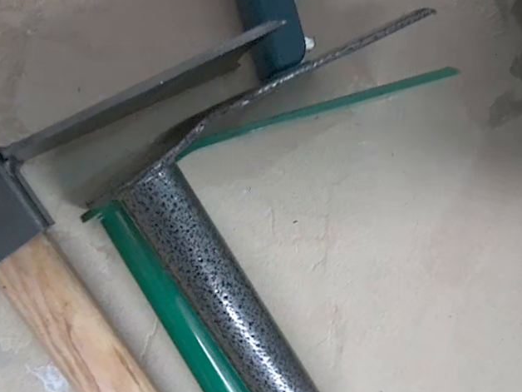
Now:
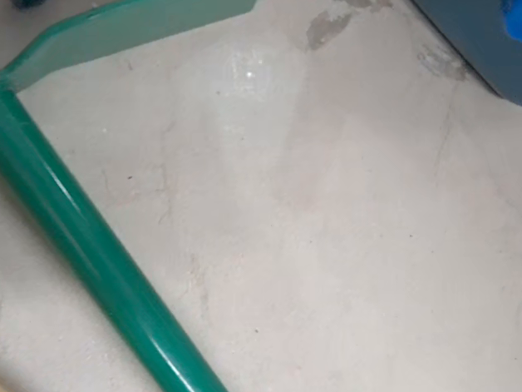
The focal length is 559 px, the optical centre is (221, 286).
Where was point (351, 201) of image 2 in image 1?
[497, 283]
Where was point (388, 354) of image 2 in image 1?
out of view
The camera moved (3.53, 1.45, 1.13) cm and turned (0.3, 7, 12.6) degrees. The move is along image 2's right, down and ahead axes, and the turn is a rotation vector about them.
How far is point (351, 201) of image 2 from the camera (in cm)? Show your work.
Match in image 1: (497, 283)
Lens distortion: small, but non-square pixels can throw off triangulation
Depth ≈ 28.8 cm
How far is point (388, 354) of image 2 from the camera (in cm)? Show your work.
Match in image 1: out of view, so can't triangulate
Depth ≈ 29.3 cm
